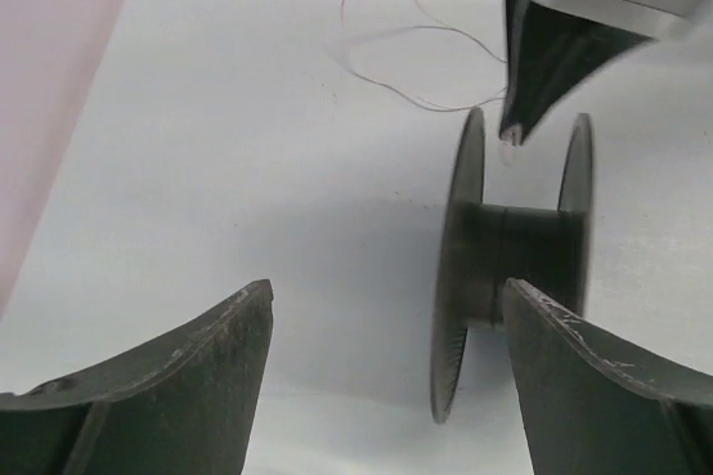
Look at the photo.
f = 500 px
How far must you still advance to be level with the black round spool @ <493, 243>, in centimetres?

Around 9.0 centimetres forward.

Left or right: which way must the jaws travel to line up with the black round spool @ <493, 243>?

That's right.

